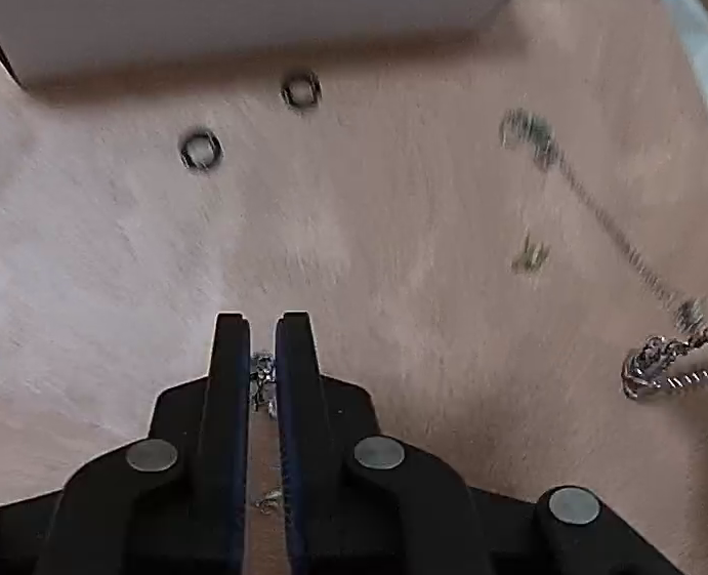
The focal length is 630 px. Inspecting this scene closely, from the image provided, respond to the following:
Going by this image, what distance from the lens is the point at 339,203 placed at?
0.682 ft

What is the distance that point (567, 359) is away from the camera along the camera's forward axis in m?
0.221

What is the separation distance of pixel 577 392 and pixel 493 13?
0.145 m

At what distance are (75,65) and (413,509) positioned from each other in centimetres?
17.6

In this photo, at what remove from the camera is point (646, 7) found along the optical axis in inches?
10.48

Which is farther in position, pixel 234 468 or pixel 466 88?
pixel 466 88

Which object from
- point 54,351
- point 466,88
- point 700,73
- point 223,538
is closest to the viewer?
point 223,538

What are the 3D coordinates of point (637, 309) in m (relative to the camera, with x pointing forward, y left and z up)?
(0.233, -0.113, -0.013)

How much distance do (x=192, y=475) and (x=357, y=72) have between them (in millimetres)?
172

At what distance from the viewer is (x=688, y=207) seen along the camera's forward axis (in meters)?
0.249

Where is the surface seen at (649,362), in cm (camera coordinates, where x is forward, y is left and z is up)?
(22.2, -11.3, -3.3)

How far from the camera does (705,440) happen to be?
0.765 ft

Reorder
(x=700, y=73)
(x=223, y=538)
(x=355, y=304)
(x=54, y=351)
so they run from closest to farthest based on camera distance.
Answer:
(x=223, y=538) → (x=54, y=351) → (x=355, y=304) → (x=700, y=73)

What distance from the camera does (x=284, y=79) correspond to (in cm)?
21.0

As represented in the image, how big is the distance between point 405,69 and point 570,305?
0.352 feet

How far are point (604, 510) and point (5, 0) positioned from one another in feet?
0.578

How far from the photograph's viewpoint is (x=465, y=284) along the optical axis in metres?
0.215

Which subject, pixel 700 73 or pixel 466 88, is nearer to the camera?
pixel 466 88

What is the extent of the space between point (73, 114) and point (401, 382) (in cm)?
14.0

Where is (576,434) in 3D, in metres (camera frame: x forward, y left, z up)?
(0.217, -0.082, -0.056)

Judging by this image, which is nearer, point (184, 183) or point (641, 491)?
point (184, 183)

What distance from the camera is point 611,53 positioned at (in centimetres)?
25.2

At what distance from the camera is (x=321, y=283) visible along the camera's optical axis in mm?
202
